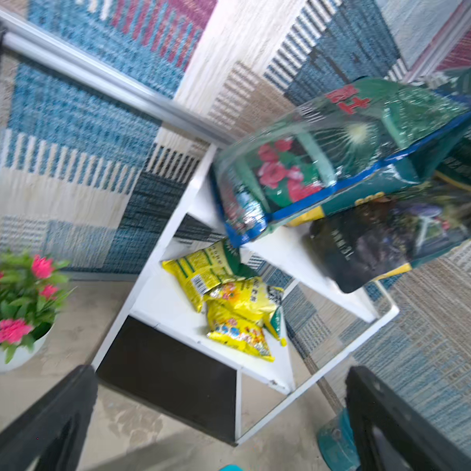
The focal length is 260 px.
**What's the along-axis gap between the gripper tips and the barcode at pixel x=198, y=283?**
277 mm

**how far ahead of the gripper tips is the yellow fertilizer bag at pixel x=237, y=332 along its axis**
224 mm

**The barcode at pixel x=198, y=283 — left of the gripper or not?**
yes

**What's the lateral misalignment of the yellow fertilizer bag at pixel x=237, y=332 relative to the jaws?**
20 mm to the right

